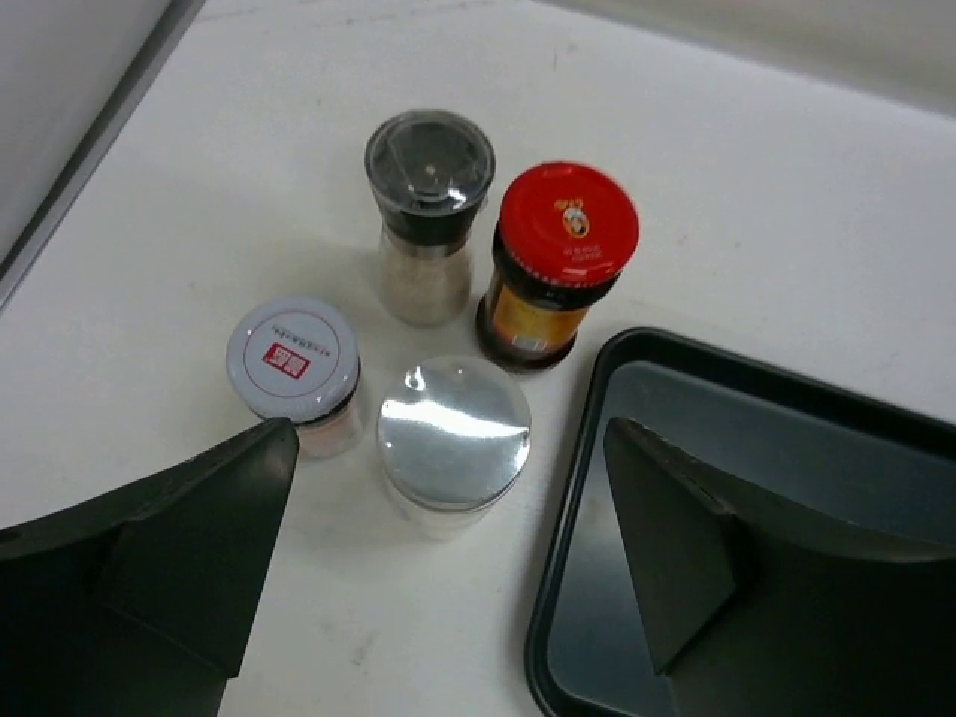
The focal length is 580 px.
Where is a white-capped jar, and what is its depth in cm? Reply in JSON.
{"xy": [293, 365], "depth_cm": 27.1}
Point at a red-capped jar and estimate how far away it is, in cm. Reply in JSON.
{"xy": [565, 232], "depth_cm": 26.5}
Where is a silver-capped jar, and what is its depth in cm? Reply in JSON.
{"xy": [456, 417], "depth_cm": 21.1}
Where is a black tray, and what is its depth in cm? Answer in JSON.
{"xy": [868, 462], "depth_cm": 38.2}
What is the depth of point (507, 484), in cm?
20.6
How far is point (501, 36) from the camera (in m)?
0.492
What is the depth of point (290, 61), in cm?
46.3
